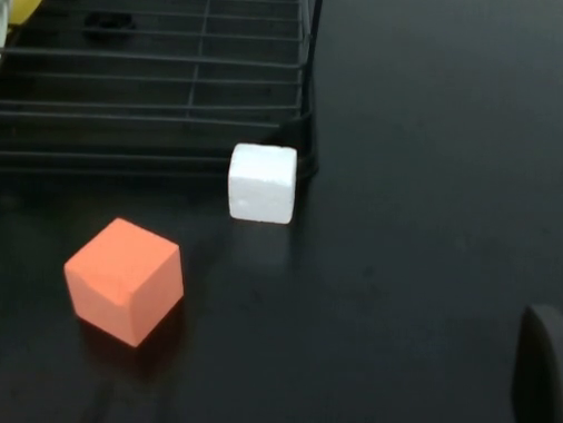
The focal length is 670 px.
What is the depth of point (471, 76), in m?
0.452
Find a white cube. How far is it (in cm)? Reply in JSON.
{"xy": [264, 183], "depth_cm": 31.7}
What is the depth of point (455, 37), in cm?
48.9
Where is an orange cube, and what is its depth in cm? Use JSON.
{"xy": [126, 278], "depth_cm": 25.9}
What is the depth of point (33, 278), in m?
0.288
